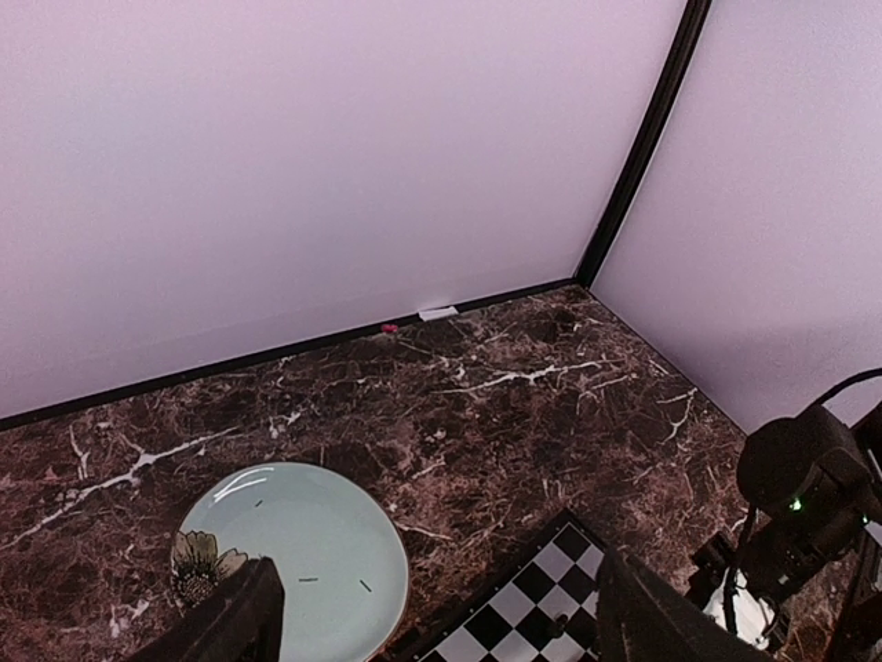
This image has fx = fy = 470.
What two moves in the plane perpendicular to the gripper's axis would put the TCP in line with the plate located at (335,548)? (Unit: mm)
83 mm to the left and 231 mm down.
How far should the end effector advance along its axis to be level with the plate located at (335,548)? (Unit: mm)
202 mm.
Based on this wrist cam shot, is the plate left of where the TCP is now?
Yes.
